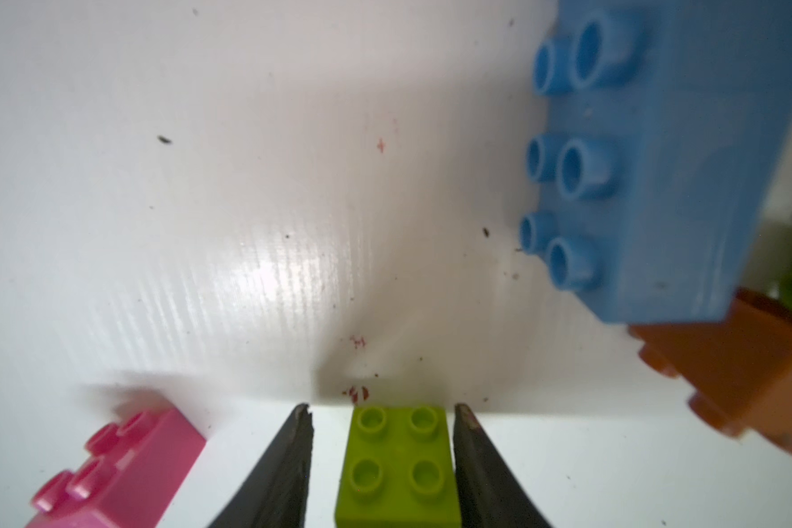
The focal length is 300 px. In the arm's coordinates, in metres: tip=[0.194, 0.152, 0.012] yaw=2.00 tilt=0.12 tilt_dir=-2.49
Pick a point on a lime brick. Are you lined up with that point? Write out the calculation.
Lime brick: at (398, 466)
Spot straight below the gripper: (381, 427)
Error right in the picture ≈ 0.005 m
Error up in the picture ≈ 0.006 m, ignoring height (the point only appears below the landing spot because of the viewpoint)
Picture right, in the arm's axes = (cos(yaw), sin(yaw)) = (cos(2.00), sin(2.00)) = (-0.416, 0.909)
Picture up, in the arm's axes = (-sin(yaw), cos(yaw)) = (-0.909, -0.416)
Move = error right * picture right + error up * picture up = 0.005 * (-0.416, 0.909) + 0.006 * (-0.909, -0.416) = (-0.008, 0.002) m
Goal = tip + move = (0.194, 0.152) + (-0.008, 0.002) = (0.186, 0.154) m
Distance to move = sqrt((-0.008)^2 + 0.002^2) = 0.008 m
Lined up (within 0.02 m)? 0.008 < 0.02, so yes
